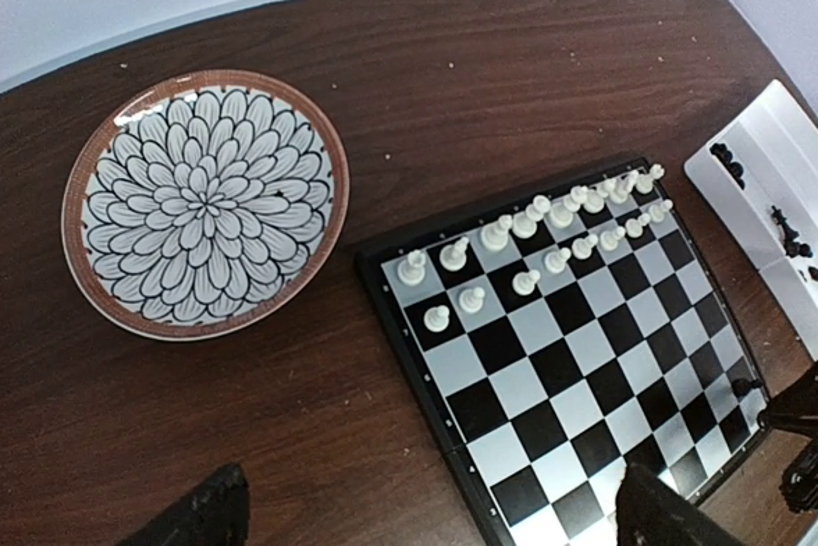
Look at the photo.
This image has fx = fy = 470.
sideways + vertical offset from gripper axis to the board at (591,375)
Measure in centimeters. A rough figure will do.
11cm right, 12cm down.
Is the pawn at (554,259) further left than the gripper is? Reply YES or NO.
NO.
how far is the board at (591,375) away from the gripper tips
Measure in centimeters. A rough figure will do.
24cm.
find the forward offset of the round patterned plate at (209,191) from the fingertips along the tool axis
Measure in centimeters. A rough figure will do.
24cm.
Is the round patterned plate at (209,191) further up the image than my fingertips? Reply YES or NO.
YES.
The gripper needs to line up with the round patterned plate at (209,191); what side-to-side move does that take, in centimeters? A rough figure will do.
16cm left.
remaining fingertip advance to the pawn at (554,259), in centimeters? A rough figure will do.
23cm.
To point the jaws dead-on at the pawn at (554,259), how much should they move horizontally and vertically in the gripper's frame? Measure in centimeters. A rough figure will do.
9cm right, 5cm down.
